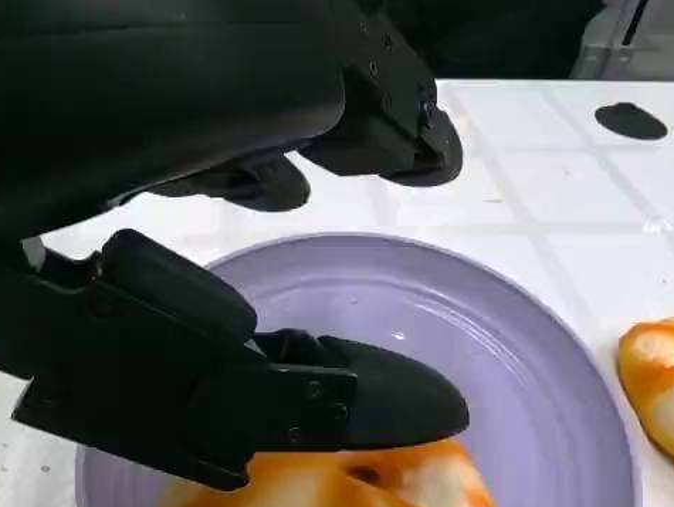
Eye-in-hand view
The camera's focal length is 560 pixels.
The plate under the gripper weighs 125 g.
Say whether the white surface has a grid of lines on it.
Yes, the white surface has a grid of lines on it.
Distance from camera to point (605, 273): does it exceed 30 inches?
no
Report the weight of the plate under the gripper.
The plate weighs 125 g.
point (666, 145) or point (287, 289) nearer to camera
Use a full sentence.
Of point (287, 289) and point (666, 145), the one nearer the lens is point (287, 289).
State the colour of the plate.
The plate is light purple.
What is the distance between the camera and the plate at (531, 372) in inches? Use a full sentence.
The z-distance from the camera to the plate at (531, 372) is 9.3 inches.
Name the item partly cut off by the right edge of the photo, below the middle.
A bread roll
